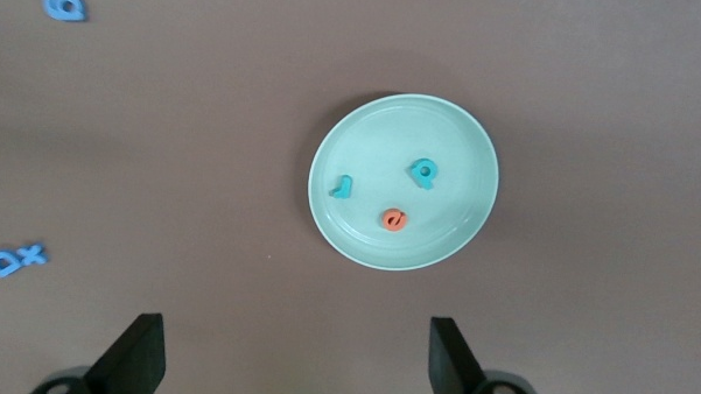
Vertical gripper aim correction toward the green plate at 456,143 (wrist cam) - Up
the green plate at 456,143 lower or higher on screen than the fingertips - Higher
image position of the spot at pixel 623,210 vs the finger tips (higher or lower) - Higher
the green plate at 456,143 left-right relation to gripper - Right
